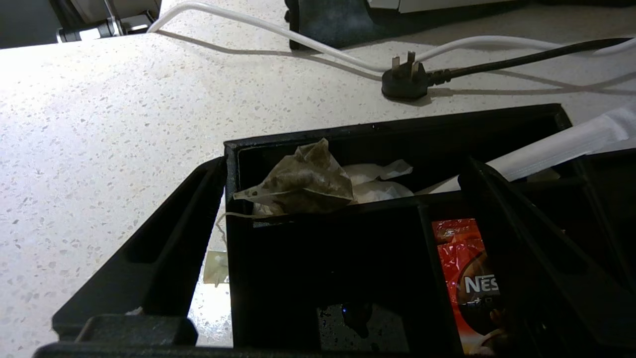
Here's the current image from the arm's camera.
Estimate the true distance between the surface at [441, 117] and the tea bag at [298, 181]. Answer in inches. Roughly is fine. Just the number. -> 3
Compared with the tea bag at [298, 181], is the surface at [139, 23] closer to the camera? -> no
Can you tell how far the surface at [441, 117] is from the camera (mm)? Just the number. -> 153
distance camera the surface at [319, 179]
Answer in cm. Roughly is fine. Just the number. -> 12
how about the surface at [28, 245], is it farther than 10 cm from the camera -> yes
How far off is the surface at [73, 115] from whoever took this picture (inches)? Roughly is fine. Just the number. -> 11
